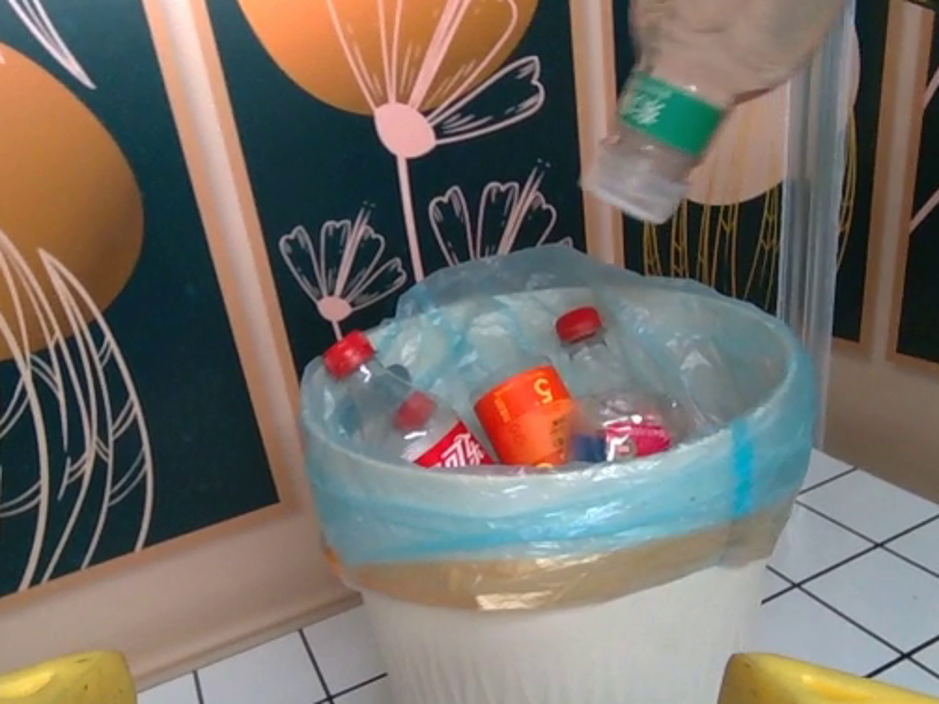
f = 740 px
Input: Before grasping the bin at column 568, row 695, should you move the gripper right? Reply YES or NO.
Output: YES
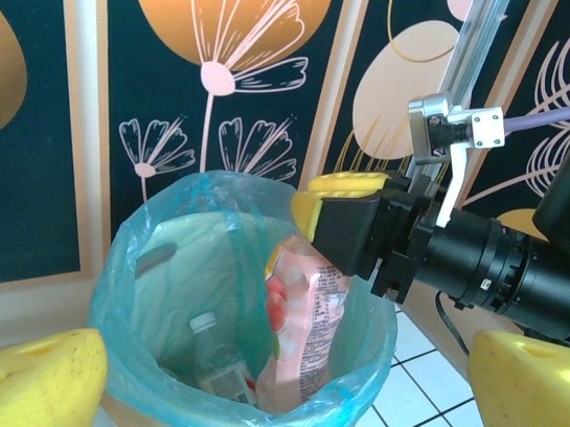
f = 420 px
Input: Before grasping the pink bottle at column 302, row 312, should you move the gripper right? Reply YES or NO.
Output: YES
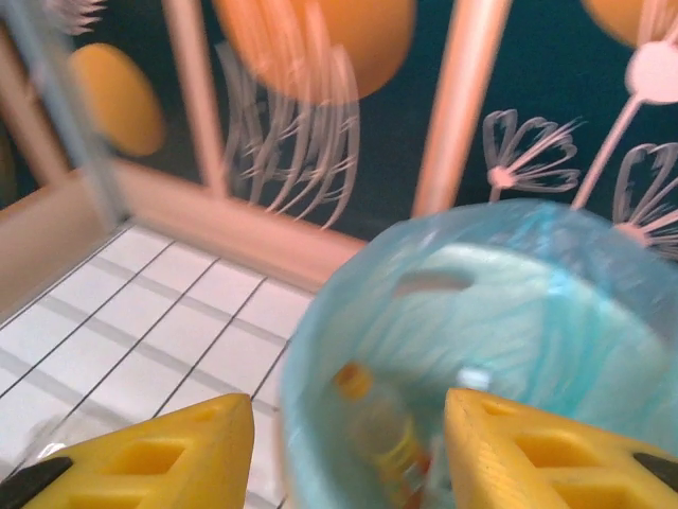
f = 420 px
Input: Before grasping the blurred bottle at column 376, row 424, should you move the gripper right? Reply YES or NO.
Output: YES
